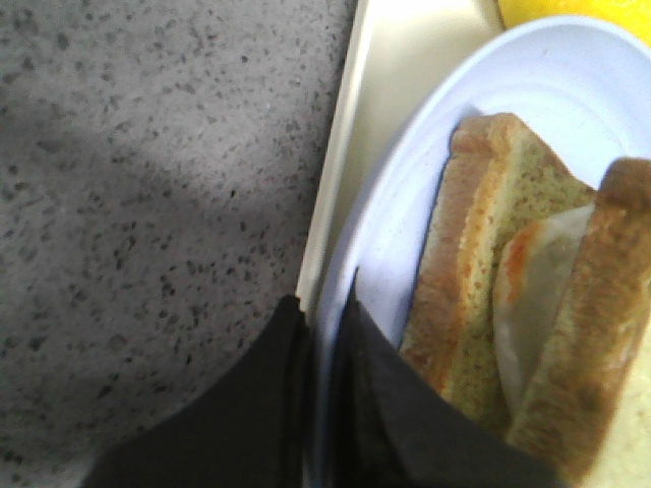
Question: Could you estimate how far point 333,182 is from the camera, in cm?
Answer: Point 333,182 sits about 15.6 centimeters away.

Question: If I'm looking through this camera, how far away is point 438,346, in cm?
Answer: 14.6 centimeters, roughly.

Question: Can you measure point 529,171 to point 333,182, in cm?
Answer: Looks like 6.3 centimeters.

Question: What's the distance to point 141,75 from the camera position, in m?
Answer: Looks like 0.133 meters.

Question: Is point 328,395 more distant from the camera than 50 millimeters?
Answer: yes

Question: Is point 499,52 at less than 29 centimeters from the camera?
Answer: yes

